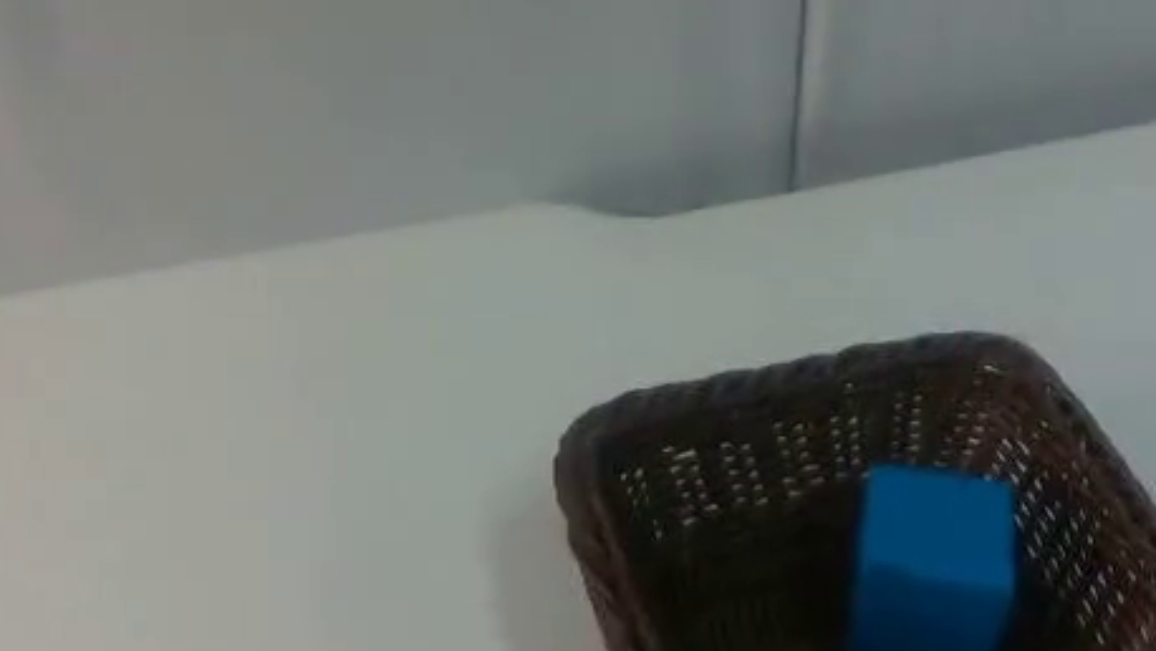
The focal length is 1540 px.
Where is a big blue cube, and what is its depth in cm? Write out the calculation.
Position in the image: (937, 546)
Edge pixels: (857, 563), (1013, 581)
Size in pixels = sqrt((1013 - 857)**2 + (581 - 563)**2) = 157 px
Physical size ~ 5.0 cm
Distance from the camera = focal length * physical size / size in pixels = 1540 * 5.0 / 157 = 49.0 cm
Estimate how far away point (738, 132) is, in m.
0.772
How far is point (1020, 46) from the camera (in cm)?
78.7
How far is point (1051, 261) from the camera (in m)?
0.729
